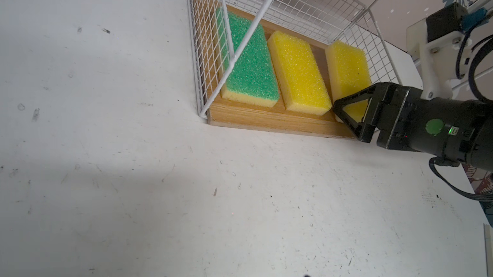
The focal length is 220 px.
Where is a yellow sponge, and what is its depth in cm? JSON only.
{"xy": [300, 70], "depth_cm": 30.2}
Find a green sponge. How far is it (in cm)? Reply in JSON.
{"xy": [250, 67], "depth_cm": 25.7}
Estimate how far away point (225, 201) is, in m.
0.221
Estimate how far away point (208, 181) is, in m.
0.220
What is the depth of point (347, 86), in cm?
32.0
